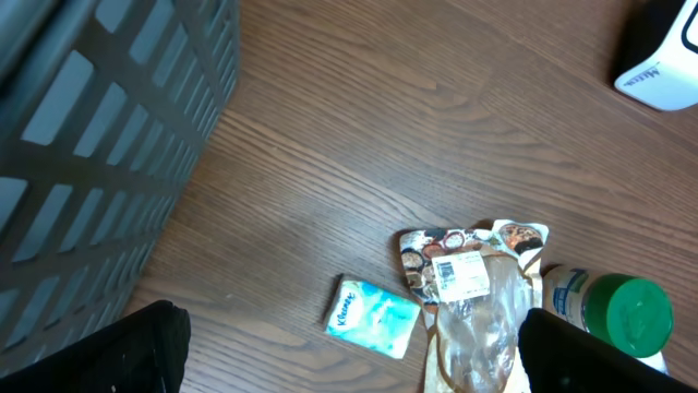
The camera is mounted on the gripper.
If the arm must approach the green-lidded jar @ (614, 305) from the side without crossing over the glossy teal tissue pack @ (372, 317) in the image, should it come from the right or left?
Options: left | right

right

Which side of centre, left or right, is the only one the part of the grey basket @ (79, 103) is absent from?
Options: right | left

right

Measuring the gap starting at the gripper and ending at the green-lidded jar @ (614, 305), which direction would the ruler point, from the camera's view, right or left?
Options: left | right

right

